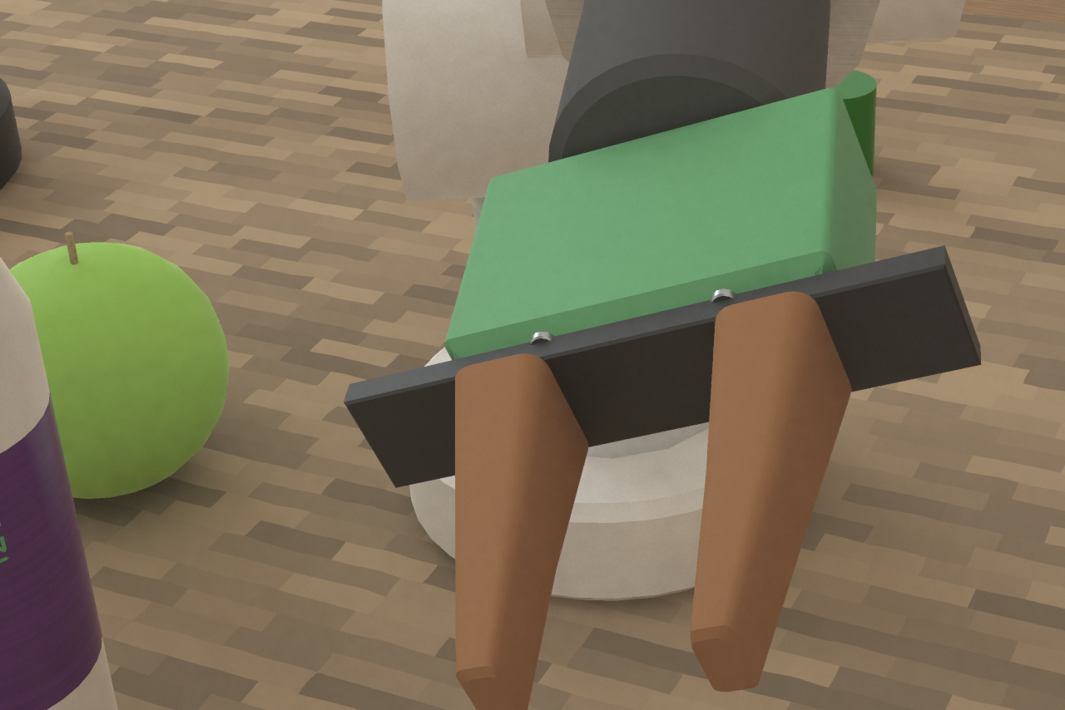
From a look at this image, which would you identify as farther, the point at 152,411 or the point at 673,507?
the point at 152,411

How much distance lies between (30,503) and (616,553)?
0.574 feet

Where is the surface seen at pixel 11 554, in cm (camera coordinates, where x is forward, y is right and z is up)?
(47.4, -12.3, -4.7)

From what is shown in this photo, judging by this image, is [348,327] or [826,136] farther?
[348,327]

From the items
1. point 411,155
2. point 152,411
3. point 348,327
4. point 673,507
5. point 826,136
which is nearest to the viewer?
point 826,136

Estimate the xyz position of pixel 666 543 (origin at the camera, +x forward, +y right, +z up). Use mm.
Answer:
(574, 38, -54)

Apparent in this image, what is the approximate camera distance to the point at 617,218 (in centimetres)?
37.1

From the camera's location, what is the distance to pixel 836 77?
1.511 ft

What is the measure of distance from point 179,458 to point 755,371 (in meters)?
0.341

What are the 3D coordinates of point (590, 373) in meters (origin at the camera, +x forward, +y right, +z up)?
(0.351, 0.010, -0.003)

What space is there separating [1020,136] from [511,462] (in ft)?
1.823

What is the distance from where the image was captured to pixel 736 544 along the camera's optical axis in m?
0.300

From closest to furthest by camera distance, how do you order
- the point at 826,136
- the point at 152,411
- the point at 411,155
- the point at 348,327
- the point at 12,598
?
the point at 826,136 < the point at 12,598 < the point at 411,155 < the point at 152,411 < the point at 348,327

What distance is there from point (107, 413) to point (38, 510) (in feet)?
0.419

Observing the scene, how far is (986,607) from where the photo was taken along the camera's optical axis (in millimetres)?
575

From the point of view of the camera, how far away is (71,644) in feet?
1.642

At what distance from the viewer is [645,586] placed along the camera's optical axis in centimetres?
58.1

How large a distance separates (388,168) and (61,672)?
0.385 m

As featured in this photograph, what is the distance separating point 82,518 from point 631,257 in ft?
1.082

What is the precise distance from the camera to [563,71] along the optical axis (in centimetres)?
51.5

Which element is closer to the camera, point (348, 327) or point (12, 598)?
point (12, 598)

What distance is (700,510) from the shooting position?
572 mm

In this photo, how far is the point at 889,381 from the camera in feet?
1.125
